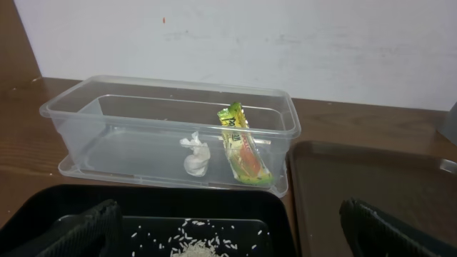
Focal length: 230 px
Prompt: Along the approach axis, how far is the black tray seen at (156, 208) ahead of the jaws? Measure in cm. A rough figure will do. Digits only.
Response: 13

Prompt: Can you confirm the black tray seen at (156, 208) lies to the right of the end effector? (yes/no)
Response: no

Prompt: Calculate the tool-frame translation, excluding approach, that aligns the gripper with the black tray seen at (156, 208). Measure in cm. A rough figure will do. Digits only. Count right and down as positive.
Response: -9, 13

